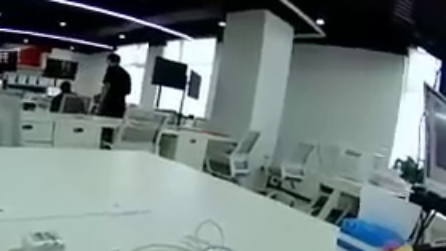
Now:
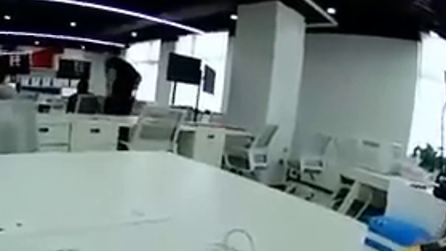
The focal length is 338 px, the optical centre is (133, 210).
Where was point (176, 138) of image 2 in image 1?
[159, 141]
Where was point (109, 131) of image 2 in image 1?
[92, 132]
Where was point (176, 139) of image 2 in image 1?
[159, 142]
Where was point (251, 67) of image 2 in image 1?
[237, 75]
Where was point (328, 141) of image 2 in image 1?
[310, 150]
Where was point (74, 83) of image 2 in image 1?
[59, 83]
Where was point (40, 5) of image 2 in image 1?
[31, 3]
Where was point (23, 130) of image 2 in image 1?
[8, 125]
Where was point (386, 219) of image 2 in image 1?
[358, 222]
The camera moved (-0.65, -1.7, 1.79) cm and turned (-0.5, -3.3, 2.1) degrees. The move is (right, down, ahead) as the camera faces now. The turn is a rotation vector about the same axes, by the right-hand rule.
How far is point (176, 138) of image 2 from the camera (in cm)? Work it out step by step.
Same point in image 1: (159, 141)
Lens distortion: small
With the camera's turn undone = (159, 141) rotated by (0.5, 3.3, -2.1) degrees = (176, 136)
Shift in y = 136 - 138 = -2 px, too small to triangulate
Estimated depth ≈ 292.8 cm
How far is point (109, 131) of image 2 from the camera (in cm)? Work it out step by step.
Same point in image 1: (92, 132)
Lens distortion: small
With the camera's turn undone = (92, 132) rotated by (0.5, 3.3, -2.1) degrees = (109, 131)
Shift in x = 109 - 109 = 0 px, too small to triangulate
Estimated depth ≈ 258.0 cm
